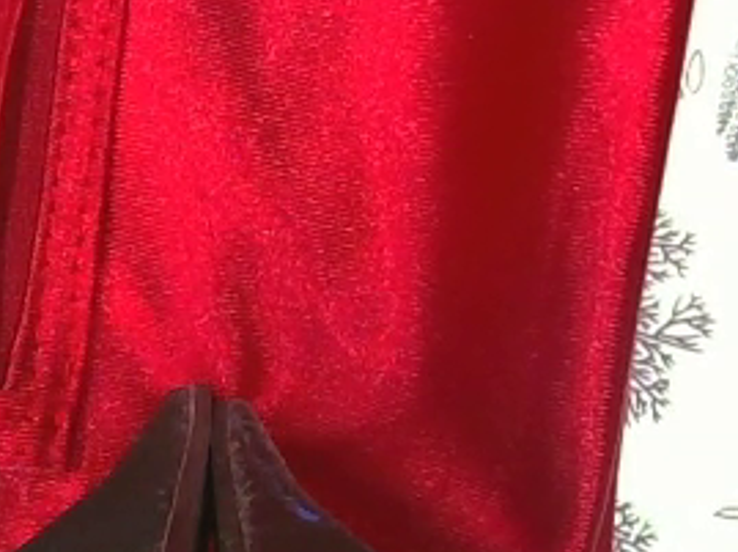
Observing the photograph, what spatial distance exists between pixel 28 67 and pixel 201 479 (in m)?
0.063

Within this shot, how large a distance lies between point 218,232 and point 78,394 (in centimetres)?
2.9

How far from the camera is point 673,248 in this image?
6.43 inches

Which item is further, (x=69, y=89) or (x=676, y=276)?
(x=676, y=276)

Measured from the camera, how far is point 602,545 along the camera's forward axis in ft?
0.515

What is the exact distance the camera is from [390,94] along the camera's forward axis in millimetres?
147

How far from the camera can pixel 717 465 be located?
16.7 cm

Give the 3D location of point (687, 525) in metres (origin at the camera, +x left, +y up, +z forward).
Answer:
(-0.047, -0.037, 0.167)

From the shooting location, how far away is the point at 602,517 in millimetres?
155

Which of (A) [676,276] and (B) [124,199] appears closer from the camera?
(B) [124,199]

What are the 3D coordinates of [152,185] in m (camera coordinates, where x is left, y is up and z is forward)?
(0.029, 0.012, 0.143)

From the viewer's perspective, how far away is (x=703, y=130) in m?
0.163

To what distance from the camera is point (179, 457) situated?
0.369ft

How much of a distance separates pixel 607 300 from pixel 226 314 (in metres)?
0.051

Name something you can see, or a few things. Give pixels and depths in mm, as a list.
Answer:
- napkin (407, 34): 147 mm

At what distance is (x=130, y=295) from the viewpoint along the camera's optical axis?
0.143 meters

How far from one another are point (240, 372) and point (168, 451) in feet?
0.101
